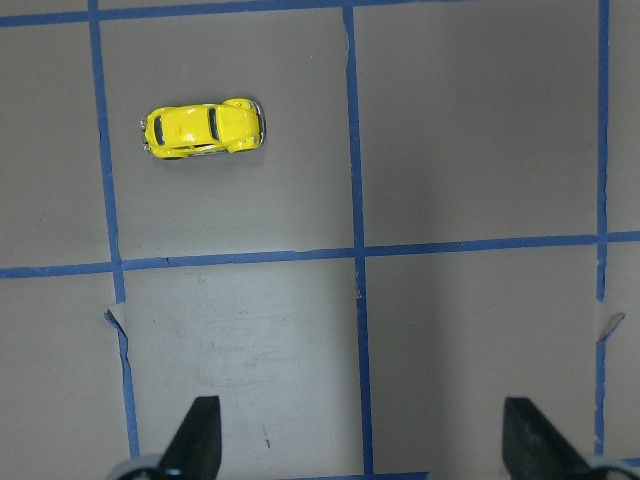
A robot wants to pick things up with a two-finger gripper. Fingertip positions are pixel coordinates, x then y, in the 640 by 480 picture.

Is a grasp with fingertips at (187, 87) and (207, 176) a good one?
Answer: Yes

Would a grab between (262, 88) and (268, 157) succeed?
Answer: No

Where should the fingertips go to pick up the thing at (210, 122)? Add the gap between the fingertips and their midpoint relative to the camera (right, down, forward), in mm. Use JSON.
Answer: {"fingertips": [[195, 97], [206, 166]], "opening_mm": 65, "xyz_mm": [-118, -102, 442]}

